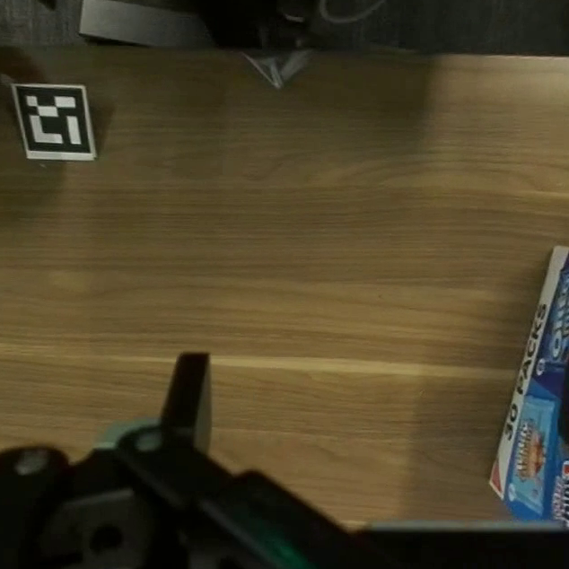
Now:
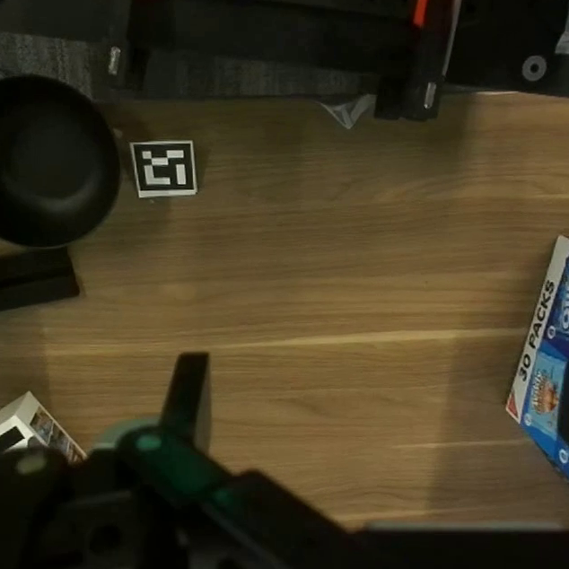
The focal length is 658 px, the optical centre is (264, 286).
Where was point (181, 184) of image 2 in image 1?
[75, 144]
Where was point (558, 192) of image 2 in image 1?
[552, 188]
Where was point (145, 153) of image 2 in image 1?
[30, 99]
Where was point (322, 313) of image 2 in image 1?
[244, 325]
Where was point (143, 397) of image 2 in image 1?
[19, 415]
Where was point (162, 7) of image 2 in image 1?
out of view
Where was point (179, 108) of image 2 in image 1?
[82, 54]
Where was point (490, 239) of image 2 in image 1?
[463, 244]
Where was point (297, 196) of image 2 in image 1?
[217, 171]
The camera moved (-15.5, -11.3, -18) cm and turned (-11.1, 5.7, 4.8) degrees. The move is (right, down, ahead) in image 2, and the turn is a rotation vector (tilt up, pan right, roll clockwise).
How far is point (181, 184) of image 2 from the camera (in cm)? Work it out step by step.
In image 1: (75, 144)
Lens distortion: small
Without the rotation = (75, 144) rotated by (11.1, -5.7, -4.8) degrees = (-31, 16)
Parallax in x = -31 - 181 = -212 px
Pixels from centre = -31 - 264 = -295 px
Depth = (focal length · move right - pixels from centre · move ahead) / parallax = (658 · (-15.5) - (-295) · (-18)) / (-212) = (-10199 - 5310) / (-212) = -15509 / (-212) = 73.2 cm
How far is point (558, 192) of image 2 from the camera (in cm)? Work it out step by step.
In image 1: (552, 188)
Lens distortion: small
Without the rotation = (552, 188) rotated by (11.1, -5.7, -4.8) degrees = (475, 37)
Parallax in y = 37 - 192 = -155 px
Pixels from centre = 37 - 286 = -249 px
Depth = (focal length · move down - pixels from centre · move ahead) / parallax = (658 · (-11.3) - (-249) · (-18)) / (-155) = (-7435.4 - 4482) / (-155) = -11917.4 / (-155) = 76.9 cm
